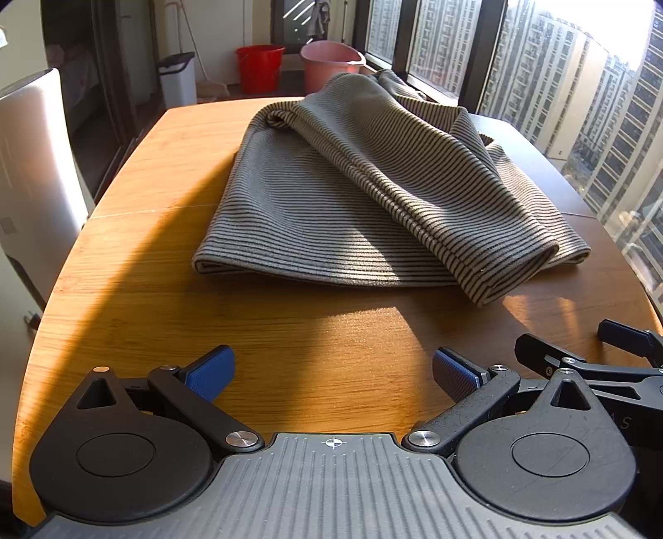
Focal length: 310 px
What's the as-the-crow-flies distance from the spot at pixel <209, 139> to the grey-and-black striped knit garment at <343, 199>?
[A] 43 mm
[B] 207 mm
[C] 454 mm
[D] 94 mm
B
Which is nearer in depth, the grey-and-black striped knit garment at <343, 199> or the oval wooden table at <289, 339>?
[A] the grey-and-black striped knit garment
[B] the oval wooden table
B
how far is it the oval wooden table at <289, 339> to the spot at pixel <157, 66>
[A] 757 mm
[B] 1977 mm
[C] 1223 mm
B
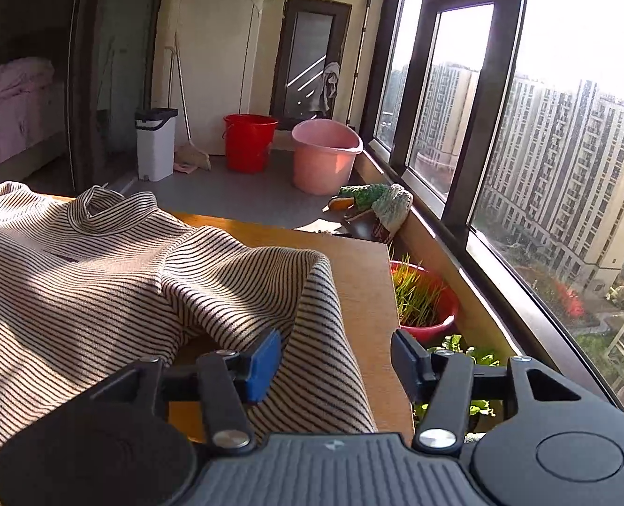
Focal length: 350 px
What's the as-the-crow-flies distance from the spot at pixel <566, 258> to the spot at pixel <398, 259>?
[A] 190 mm
[B] 480 mm
[C] 302 mm
[D] 764 mm
D
Which is nearer in depth, the spot at pixel <584, 258> or the spot at pixel <49, 130>?
[A] the spot at pixel <49, 130>
[B] the spot at pixel <584, 258>
B
how far is it the spot at pixel <584, 258> to the spot at pixel <465, 43>
[A] 396 mm
[B] 1009 mm
[C] 633 mm
[D] 248 mm
B
